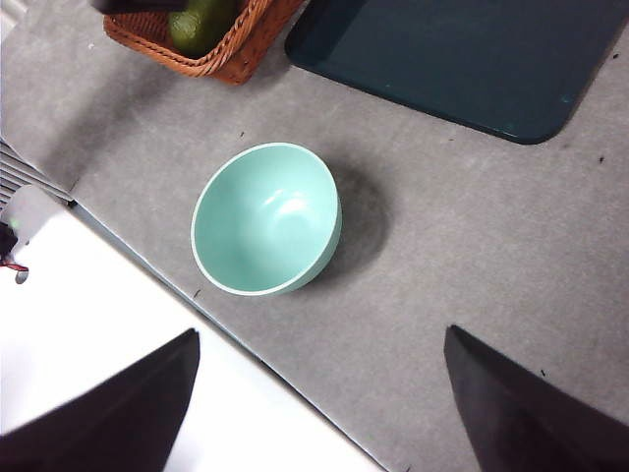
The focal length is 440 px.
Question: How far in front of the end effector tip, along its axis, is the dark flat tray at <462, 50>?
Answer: Around 29.3cm forward.

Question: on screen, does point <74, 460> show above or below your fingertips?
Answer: Point <74, 460> appears below the fingertips in the image.

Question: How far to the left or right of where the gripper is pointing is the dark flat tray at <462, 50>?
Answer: Just about 11.5cm right.

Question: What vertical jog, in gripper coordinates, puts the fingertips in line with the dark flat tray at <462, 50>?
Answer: You'd move 8.1cm up.

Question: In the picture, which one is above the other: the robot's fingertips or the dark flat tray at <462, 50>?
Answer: In the picture, the dark flat tray at <462, 50> is above the robot's fingertips.

